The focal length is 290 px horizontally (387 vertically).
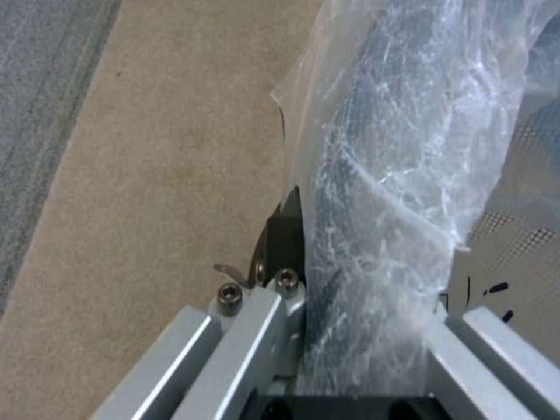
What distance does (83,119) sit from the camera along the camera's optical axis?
46.5 cm

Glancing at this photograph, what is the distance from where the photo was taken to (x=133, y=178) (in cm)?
44.2

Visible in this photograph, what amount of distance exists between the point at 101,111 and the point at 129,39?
0.412ft

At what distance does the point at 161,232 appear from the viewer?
42.2 cm

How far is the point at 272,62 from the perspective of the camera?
0.54m

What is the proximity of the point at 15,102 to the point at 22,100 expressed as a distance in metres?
0.01

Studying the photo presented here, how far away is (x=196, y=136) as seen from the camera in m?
0.47

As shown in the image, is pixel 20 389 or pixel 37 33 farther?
pixel 37 33

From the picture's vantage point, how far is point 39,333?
0.37 meters

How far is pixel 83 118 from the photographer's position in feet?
1.53

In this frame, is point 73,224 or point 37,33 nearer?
point 73,224

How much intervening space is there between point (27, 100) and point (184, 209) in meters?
0.32

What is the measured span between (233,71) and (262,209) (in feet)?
0.70

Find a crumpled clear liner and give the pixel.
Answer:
(396,175)

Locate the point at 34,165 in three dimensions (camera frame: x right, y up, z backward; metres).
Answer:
(-0.392, 0.057, -0.441)

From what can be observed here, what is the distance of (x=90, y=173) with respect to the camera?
0.44 meters

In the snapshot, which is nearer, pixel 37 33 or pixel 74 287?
pixel 74 287

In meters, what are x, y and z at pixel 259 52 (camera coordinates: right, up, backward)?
(-0.043, 0.229, -0.539)
